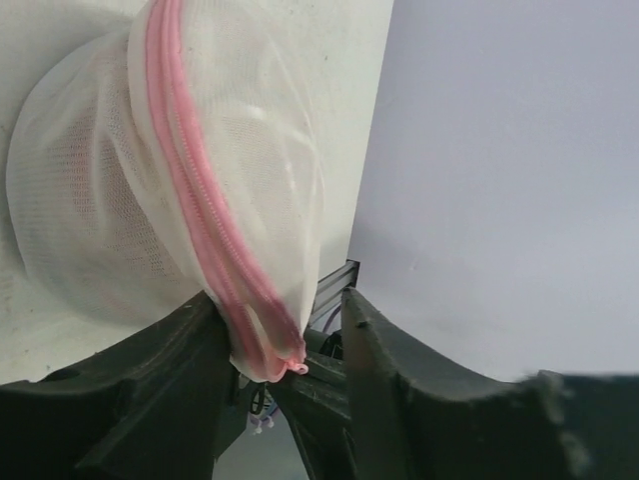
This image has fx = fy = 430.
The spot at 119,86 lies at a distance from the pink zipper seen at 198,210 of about 52 mm.
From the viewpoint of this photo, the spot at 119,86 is 133 mm away.
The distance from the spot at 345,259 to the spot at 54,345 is 528 mm.
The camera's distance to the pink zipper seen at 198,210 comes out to 118 mm.
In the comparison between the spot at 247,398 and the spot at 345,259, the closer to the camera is the spot at 247,398.
